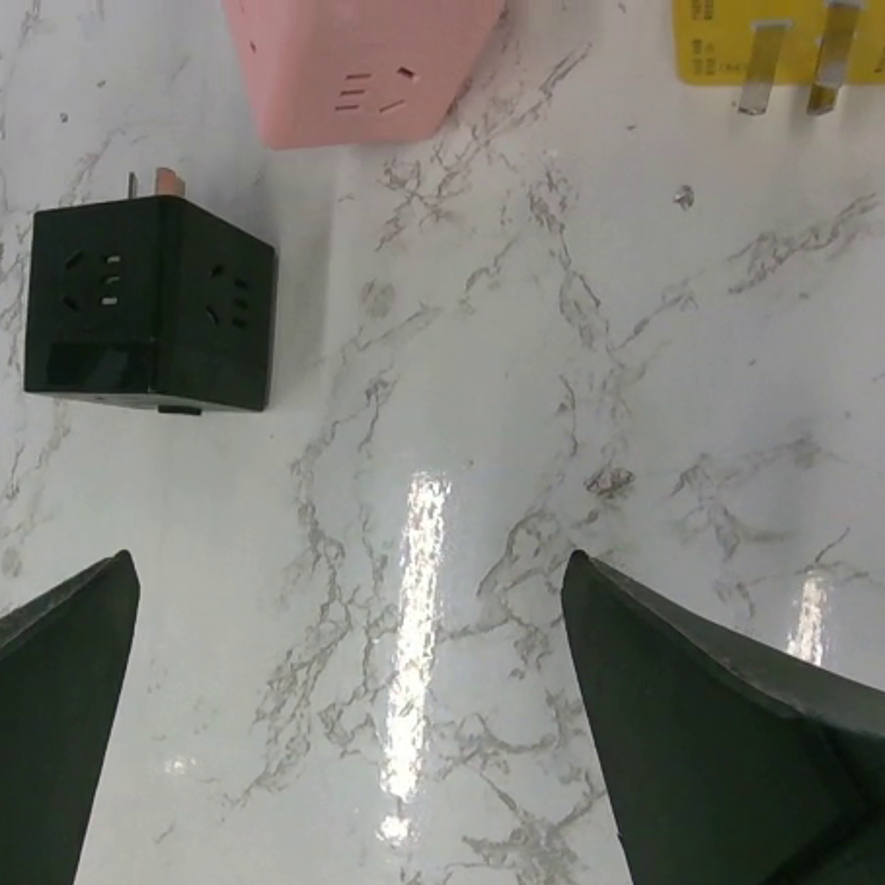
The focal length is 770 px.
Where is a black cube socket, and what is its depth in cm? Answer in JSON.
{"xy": [151, 293], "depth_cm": 22.0}
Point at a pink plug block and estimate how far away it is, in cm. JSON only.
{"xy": [336, 69], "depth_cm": 20.1}
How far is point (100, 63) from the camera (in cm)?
31.1
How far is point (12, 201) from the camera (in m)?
0.330
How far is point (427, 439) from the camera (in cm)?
24.6
